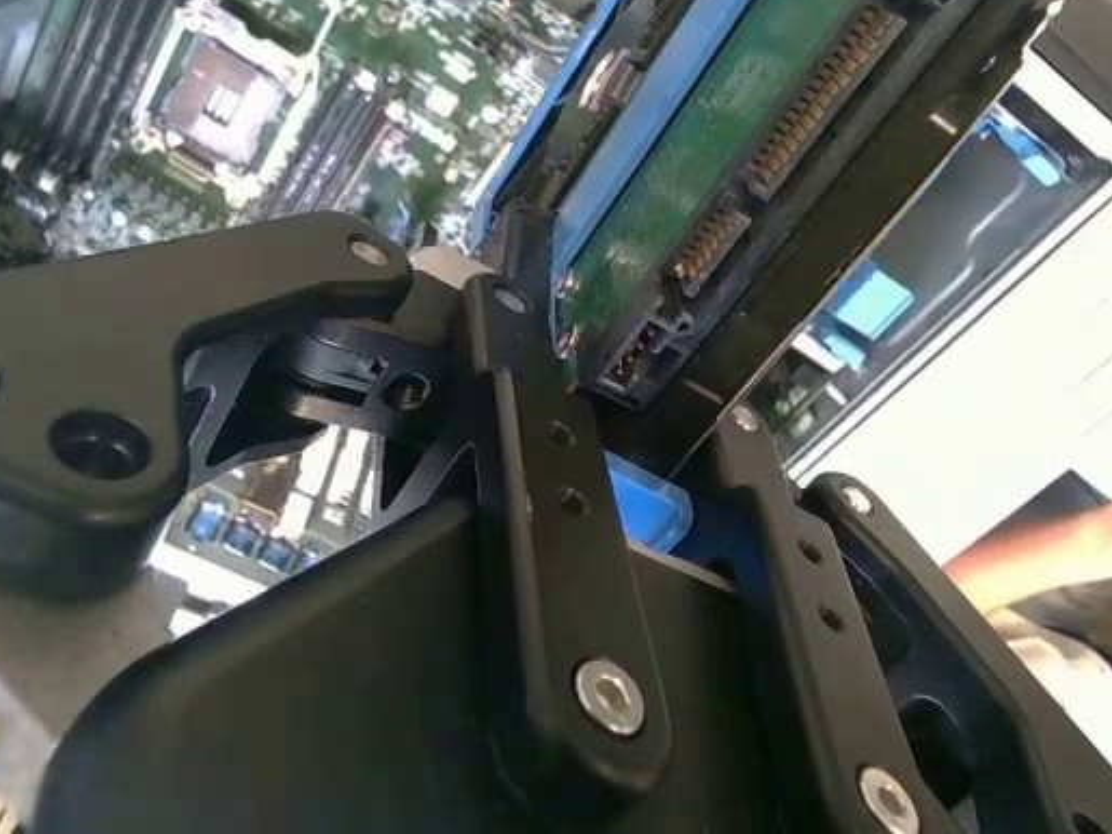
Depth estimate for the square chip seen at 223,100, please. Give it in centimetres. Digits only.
45.1
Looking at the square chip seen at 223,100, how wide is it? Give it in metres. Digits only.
0.050
